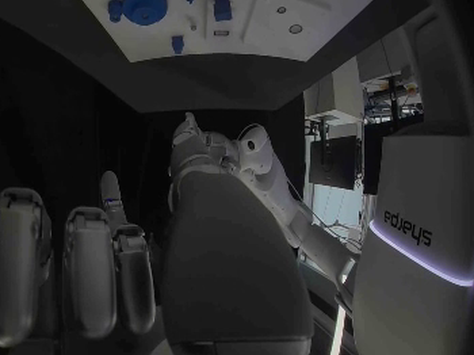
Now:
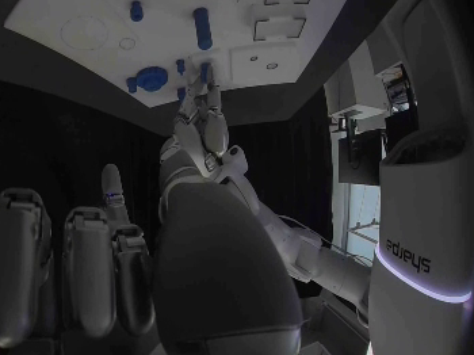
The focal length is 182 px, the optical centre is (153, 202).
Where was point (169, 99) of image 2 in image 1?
[160, 52]
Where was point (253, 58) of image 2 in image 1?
[281, 10]
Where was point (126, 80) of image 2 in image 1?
[108, 3]
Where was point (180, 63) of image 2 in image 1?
out of view
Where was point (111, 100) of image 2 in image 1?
[82, 42]
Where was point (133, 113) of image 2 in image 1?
[107, 68]
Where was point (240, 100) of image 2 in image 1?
[237, 74]
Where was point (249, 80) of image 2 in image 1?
[261, 44]
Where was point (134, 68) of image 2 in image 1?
out of view
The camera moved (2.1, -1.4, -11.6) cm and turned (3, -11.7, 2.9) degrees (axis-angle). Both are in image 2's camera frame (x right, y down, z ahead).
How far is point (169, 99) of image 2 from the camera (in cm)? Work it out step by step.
Match in image 1: (160, 52)
Lens distortion: too large to triangulate
Depth by eye ≈ 44.0 cm
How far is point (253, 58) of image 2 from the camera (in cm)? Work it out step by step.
Match in image 1: (281, 10)
Lens distortion: too large to triangulate
Depth by eye ≈ 24.9 cm
